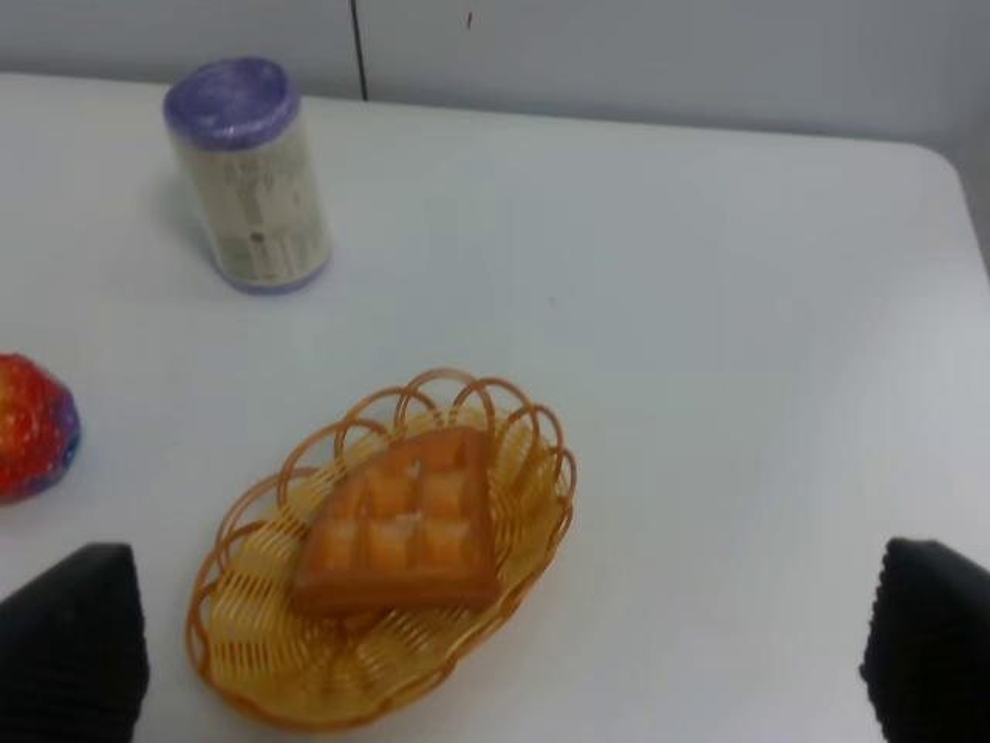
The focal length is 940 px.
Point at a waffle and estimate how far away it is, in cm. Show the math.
Position in the image: (406, 527)
Edges: (312, 524), (490, 515)
Size in the image = sqrt((490 - 312)^2 + (524 - 515)^2) = 178 px
Actual size: about 7.2 cm
Distance from the camera = focal length * actual size / size in the image = 940 * 7.2 / 178 = 38.0 cm
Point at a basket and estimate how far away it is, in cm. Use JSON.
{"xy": [534, 429], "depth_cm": 42.2}
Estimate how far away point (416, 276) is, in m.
0.53
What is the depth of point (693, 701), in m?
0.38
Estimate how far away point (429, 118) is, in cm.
61.8
